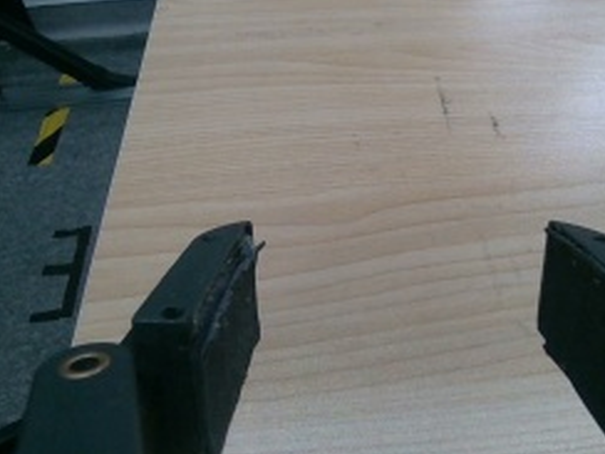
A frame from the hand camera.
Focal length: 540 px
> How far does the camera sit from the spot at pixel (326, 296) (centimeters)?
19.0 centimeters
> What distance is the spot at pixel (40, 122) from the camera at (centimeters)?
140.8 centimeters
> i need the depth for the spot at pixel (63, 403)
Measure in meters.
0.063 meters
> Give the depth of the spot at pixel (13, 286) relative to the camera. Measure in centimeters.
108.5 centimeters
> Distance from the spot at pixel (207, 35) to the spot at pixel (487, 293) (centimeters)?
21.0 centimeters
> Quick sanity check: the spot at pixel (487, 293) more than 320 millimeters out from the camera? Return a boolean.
false
